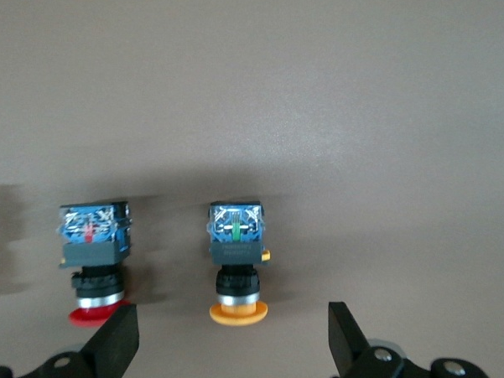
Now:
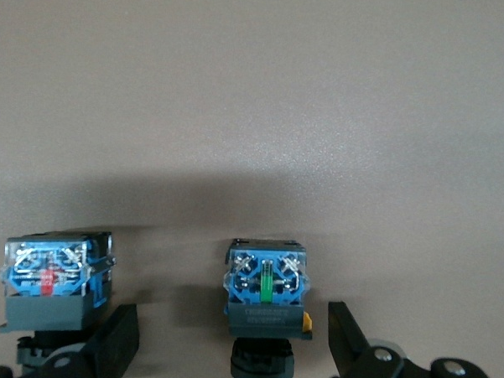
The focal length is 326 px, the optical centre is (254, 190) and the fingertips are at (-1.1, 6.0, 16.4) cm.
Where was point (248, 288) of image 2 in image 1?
[223, 232]
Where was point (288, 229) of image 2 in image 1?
[253, 193]
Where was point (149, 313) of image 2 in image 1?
[158, 256]
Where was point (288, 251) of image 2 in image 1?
[249, 205]
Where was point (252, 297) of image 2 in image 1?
[227, 237]
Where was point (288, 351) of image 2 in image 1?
[253, 272]
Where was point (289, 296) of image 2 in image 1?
[252, 235]
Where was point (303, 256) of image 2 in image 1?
[260, 208]
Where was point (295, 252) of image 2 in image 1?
[254, 206]
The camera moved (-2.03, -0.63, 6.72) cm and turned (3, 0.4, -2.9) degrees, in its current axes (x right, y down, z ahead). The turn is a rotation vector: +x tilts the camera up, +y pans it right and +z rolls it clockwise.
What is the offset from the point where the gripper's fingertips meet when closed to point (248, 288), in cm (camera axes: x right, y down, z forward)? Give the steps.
In image 1: (223, 232)
Lens distortion: small
With the camera's turn undone = (223, 232) rotated by (-3, -0.4, 2.9) degrees = (218, 248)
Parallax in y = 248 - 288 = -40 px
Pixels from centre = 248 - 190 = 58 px
Depth = (focal length * move down - pixels from centre * move ahead) / parallax = (326 * (-0.63) - 58 * 6.72) / (-40) = (-205.38 - 389.76) / (-40) = -595.14 / (-40) = 14.9 cm
Right of the camera = (x - centre x) * depth / focal length = (248 - 254) * 14.9 / 326 = -0.3 cm
Down from the camera = (y - centre y) * depth / focal length = (288 - 190) * 14.9 / 326 = 4.5 cm
Offset = (right, down, depth) - fingertips = (-0.3, 4.5, 14.9) - (-1.1, 6.0, 16.4) = (0.8, -1.5, -1.5) cm
Between the fingers? maybe
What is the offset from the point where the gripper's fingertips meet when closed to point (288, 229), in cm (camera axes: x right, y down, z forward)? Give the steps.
In image 1: (253, 193)
Lens distortion: small
With the camera's turn undone = (253, 193) rotated by (-3, -0.4, 2.9) degrees = (250, 210)
Parallax in x = 250 - 288 = -38 px
Pixels from centre = 250 - 254 = -4 px
Depth = (focal length * move right - pixels from centre * move ahead) / parallax = (326 * (-2.03) - (-4) * 6.72) / (-38) = (-661.78 - (-26.88)) / (-38) = -634.9 / (-38) = 16.7 cm
Right of the camera = (x - centre x) * depth / focal length = (288 - 254) * 16.7 / 326 = 1.7 cm
Down from the camera = (y - centre y) * depth / focal length = (229 - 190) * 16.7 / 326 = 2.0 cm
Offset = (right, down, depth) - fingertips = (1.7, 2.0, 16.7) - (-1.1, 6.0, 16.4) = (2.8, -4.0, 0.3) cm
Between the fingers? no
